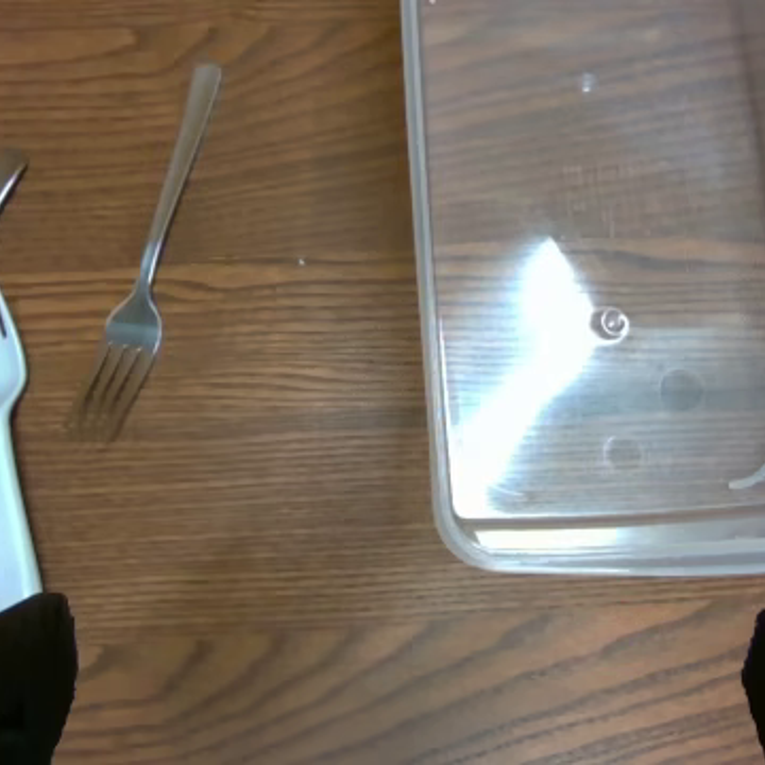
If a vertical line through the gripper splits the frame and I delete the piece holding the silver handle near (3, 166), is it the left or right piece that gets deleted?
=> left
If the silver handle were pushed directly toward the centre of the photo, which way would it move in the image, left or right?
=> right
